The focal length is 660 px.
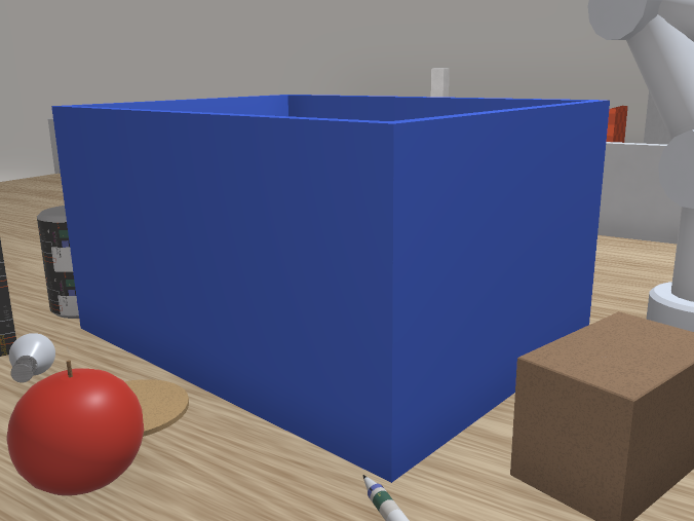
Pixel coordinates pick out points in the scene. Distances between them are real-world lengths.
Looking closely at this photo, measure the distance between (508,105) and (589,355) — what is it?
0.30m

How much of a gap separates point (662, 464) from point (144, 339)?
41.8 centimetres

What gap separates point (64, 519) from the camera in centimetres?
38.4

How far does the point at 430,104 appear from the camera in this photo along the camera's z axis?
0.68 m

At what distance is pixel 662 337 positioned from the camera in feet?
1.39

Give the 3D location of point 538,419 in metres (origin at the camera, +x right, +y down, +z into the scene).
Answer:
(0.114, 0.094, 0.395)

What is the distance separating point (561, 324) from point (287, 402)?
0.832 feet

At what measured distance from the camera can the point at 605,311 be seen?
699 mm

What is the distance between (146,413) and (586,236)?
15.51 inches

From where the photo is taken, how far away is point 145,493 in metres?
0.41

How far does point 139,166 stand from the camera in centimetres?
53.3

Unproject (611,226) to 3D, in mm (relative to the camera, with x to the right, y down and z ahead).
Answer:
(398, -51, 1002)

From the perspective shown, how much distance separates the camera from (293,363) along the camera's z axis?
1.491 ft

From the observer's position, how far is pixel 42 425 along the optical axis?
37.4 cm

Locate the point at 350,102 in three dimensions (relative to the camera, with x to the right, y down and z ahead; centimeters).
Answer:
(0.4, -17.8, 74.5)

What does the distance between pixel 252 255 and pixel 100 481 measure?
0.17 m

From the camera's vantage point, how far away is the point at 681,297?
0.63m
